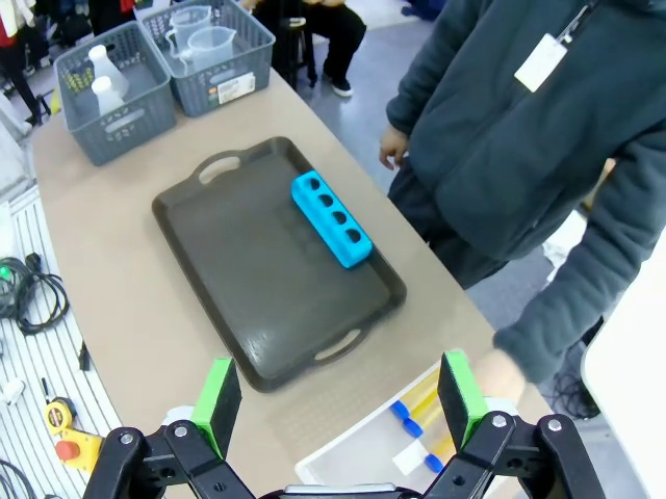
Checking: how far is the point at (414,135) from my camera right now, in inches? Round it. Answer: Looks like 27in.
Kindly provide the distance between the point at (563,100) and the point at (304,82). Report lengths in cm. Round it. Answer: Close to 191cm.
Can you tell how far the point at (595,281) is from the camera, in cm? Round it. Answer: Maybe 40cm.
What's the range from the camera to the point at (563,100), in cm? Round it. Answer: Maybe 41cm.
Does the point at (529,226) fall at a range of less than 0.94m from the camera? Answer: Yes
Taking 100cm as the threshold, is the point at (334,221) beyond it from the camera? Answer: No
